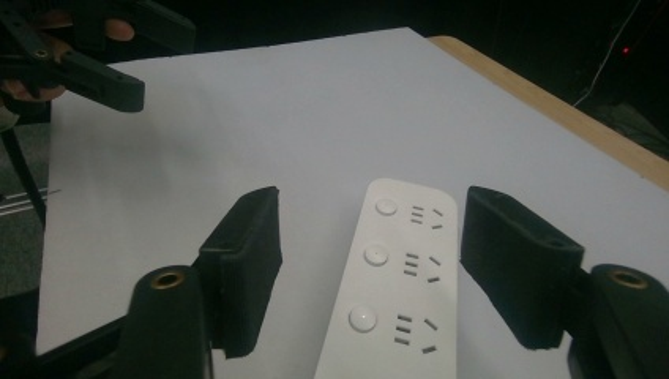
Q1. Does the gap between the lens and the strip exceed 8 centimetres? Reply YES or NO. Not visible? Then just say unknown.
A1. YES

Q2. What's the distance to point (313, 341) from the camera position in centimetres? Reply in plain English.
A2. The depth is 20.6 centimetres.

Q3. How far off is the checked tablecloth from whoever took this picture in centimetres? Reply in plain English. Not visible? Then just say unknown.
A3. unknown

